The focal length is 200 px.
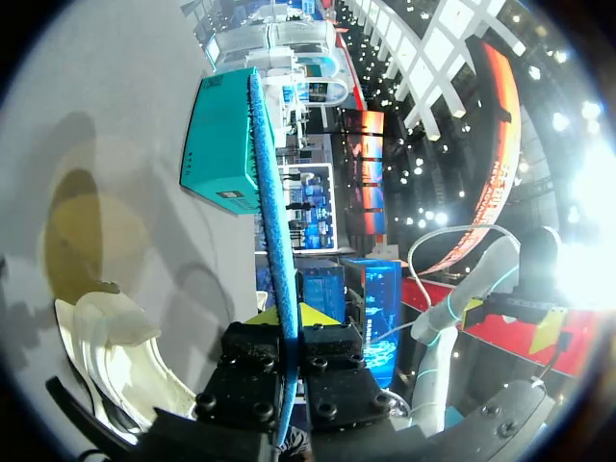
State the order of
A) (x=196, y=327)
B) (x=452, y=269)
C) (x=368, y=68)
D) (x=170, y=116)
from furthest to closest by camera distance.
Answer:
(x=368, y=68), (x=452, y=269), (x=196, y=327), (x=170, y=116)

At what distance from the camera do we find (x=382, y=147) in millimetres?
6463

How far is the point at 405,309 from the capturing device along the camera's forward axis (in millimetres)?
5191

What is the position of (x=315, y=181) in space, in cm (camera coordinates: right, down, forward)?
(45.1, -162.1, 660.1)

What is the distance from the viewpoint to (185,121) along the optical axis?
13.00 inches

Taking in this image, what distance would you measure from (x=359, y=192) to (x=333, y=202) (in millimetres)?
994

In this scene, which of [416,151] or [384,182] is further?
[384,182]

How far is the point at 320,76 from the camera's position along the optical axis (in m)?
5.047

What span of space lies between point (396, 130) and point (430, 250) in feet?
13.871

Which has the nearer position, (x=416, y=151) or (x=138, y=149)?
(x=138, y=149)

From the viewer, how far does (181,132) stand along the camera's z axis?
0.323 metres

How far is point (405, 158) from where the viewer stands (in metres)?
5.844

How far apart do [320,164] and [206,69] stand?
649.3 cm

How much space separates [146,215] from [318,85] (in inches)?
274.67

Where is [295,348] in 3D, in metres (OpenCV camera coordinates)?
(-0.002, 0.051, 0.077)

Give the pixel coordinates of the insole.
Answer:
[270,213]

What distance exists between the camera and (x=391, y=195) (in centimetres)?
644.2

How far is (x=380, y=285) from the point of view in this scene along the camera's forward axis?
7.943ft
